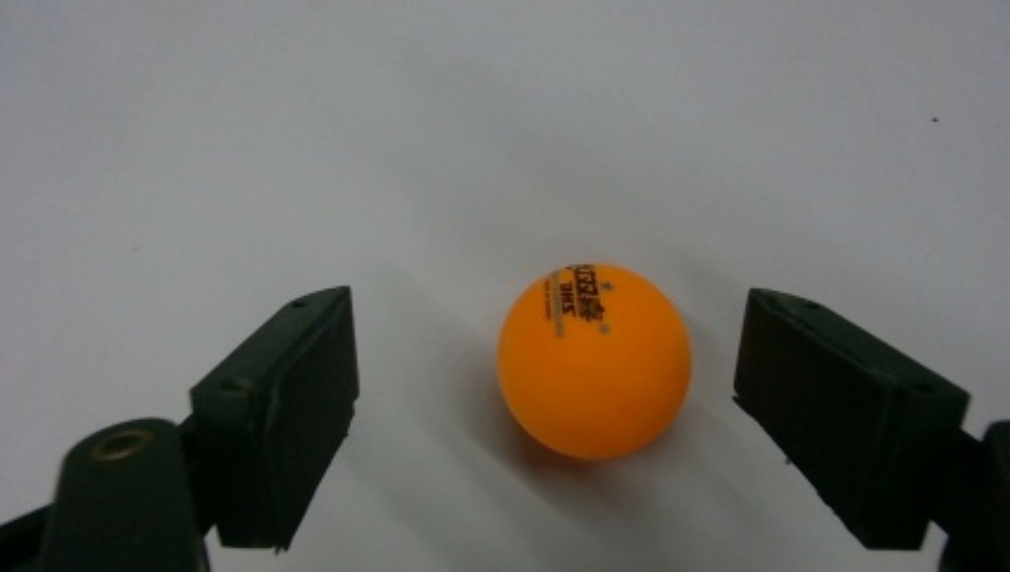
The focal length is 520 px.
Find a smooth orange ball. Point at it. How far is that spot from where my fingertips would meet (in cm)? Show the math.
Where the fingertips would meet: pixel (545, 315), depth ≈ 11.2 cm
Smooth orange ball: pixel (594, 346), depth ≈ 9.1 cm
Forward = object depth - fingertip depth = 9.1 - 11.2 = -2.1 cm
Right of the fingertips ≈ 0.7 cm
Down from the fingertips ≈ 0.4 cm
Straight-line distance = √(forward² + right² + down²) = √((-2.1)² + 0.7² + 0.4²) = 2.2 cm
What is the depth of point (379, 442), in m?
0.123
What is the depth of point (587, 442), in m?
0.096
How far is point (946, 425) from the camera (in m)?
0.061
